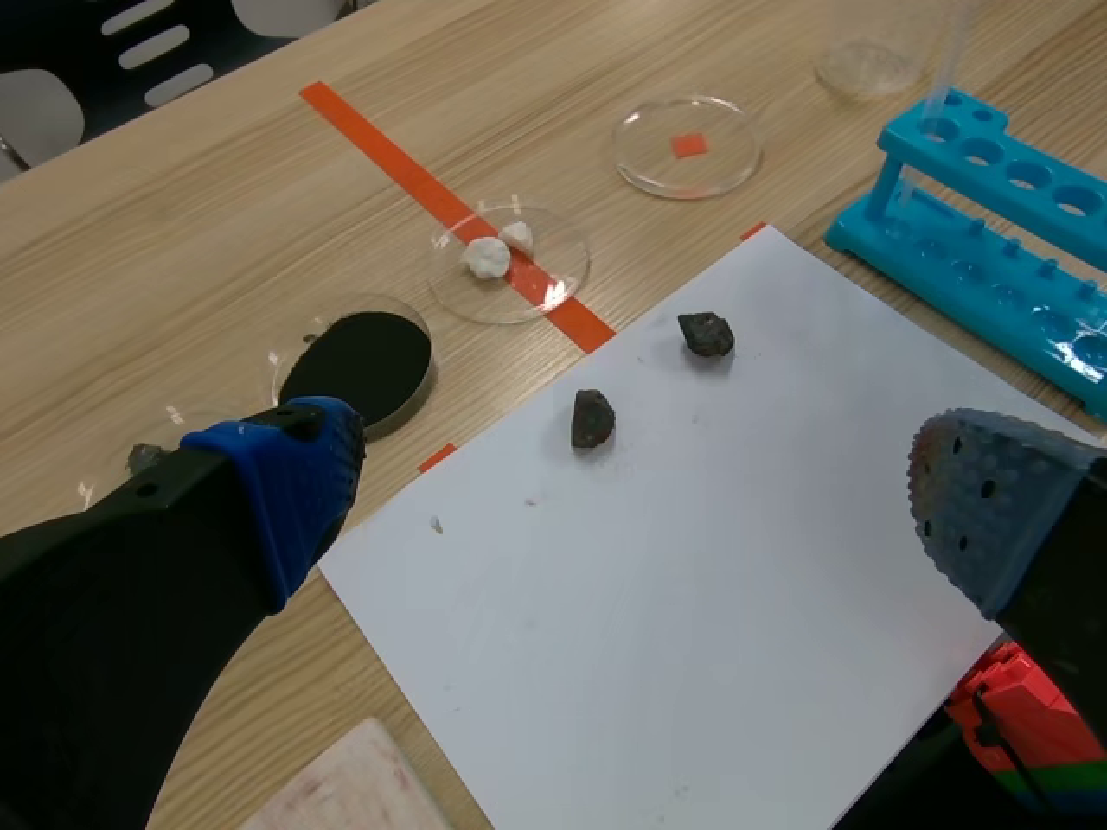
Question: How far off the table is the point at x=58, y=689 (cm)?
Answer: The point at x=58, y=689 is 22.0 centimetres above the table.

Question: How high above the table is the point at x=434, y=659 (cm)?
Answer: Relative to the table, the height of the point at x=434, y=659 is 0.0 centimetres.

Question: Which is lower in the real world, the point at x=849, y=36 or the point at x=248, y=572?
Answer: Of the point at x=849, y=36 and the point at x=248, y=572, the point at x=849, y=36 is lower.

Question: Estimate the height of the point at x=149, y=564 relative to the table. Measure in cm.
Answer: The point at x=149, y=564 is 21.5 centimetres above the table.

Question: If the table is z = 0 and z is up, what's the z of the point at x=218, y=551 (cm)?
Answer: Relative to the table, the height of the point at x=218, y=551 is 20.5 centimetres.

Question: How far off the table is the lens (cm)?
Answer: The lens's height over the table is 28.2 centimetres.

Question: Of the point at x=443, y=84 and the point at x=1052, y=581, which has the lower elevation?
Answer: The one that's lower is the point at x=443, y=84.

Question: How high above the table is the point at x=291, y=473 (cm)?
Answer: Relative to the table, the height of the point at x=291, y=473 is 19.8 centimetres.

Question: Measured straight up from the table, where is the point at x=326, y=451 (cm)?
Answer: Relative to the table, the height of the point at x=326, y=451 is 19.2 centimetres.

